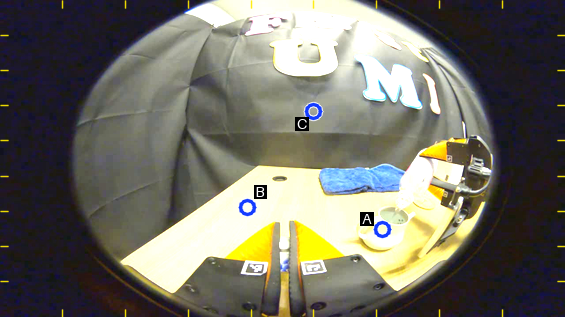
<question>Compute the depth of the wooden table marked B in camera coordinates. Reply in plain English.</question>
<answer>The depth is 338 millimeters.</answer>
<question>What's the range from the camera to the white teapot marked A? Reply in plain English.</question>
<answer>Roughly 159 millimeters from the viewpoint.</answer>
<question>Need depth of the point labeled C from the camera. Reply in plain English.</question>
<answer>Somewhere near 589 millimeters.</answer>
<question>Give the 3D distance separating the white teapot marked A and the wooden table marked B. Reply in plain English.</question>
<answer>That's roughly 309 millimeters.</answer>
